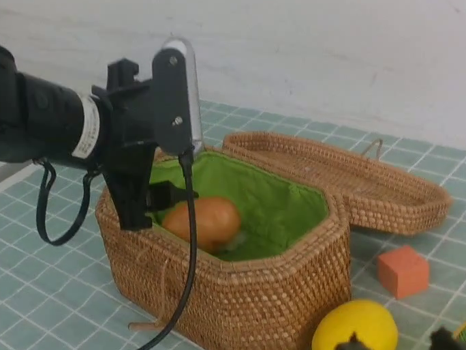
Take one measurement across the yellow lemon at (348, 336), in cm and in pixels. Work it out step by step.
Real size ~ 7.5 cm
Edges: (312, 343), (397, 328)
Apparent size = sqrt((397 - 312)**2 + (343 - 328)**2) = 86 px
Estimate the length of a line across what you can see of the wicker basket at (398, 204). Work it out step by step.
Real size ~ 26.2 cm
Edges: (224, 138), (441, 222)
Apparent size = sqrt((441 - 224)**2 + (222 - 138)**2) = 233 px
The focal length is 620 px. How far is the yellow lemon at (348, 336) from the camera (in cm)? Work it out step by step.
Depth = focal length * real size / apparent size = 620 * 7.5 / 86 = 54.1 cm
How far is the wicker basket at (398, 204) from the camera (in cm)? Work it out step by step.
Depth = focal length * real size / apparent size = 620 * 26.2 / 233 = 69.7 cm
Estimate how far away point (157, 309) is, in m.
0.67
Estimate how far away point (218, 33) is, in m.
1.05
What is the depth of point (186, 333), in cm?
65.0
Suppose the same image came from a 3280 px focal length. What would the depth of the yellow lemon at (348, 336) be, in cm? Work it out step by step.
Depth = focal length * real size / apparent size = 3280 * 7.5 / 86 = 286.0 cm
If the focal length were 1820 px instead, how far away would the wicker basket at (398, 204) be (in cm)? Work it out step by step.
Depth = focal length * real size / apparent size = 1820 * 26.2 / 233 = 204.7 cm
